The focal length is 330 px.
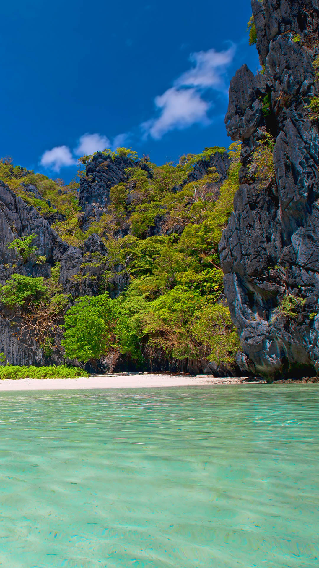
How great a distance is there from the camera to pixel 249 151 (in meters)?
13.5

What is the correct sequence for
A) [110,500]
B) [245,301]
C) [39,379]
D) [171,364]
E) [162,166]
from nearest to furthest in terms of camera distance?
[110,500], [245,301], [39,379], [171,364], [162,166]

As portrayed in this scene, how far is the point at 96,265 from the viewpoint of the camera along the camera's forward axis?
2202cm

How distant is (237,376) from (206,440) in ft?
43.4

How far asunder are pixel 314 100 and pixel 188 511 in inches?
544

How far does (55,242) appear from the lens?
22.7 m

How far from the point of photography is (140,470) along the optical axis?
2445mm

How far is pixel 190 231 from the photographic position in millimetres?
21500

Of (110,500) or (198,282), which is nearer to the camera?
(110,500)

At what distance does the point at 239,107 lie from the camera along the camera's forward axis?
13.8 meters

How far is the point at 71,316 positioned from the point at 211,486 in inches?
696

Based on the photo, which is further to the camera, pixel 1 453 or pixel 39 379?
pixel 39 379

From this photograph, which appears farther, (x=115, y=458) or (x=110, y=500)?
(x=115, y=458)

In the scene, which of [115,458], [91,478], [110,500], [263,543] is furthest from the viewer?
[115,458]

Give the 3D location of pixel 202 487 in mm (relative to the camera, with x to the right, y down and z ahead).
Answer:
(279, 1308, 2111)

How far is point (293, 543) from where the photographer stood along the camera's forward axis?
1479 millimetres

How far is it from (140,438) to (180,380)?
41.0ft

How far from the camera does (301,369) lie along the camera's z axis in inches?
468

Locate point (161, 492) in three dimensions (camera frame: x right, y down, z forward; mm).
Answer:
(14, 1291, 2031)

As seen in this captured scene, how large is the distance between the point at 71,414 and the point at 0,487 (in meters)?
3.32

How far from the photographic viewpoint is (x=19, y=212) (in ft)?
70.1

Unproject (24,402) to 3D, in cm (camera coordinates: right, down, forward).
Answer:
(-316, 276, 768)

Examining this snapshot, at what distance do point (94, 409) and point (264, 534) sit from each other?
4764 mm
